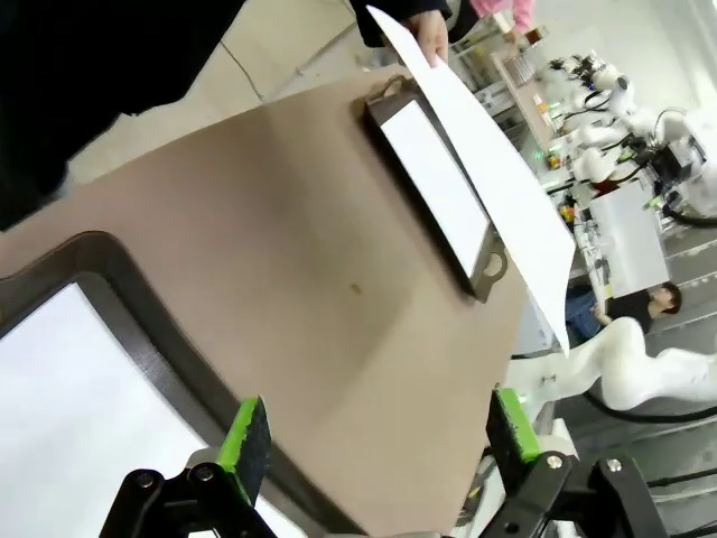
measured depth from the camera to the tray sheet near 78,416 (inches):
8.6
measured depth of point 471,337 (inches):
25.4
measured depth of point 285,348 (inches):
14.8
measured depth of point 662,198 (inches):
22.7
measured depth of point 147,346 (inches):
10.8
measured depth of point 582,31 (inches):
155.1
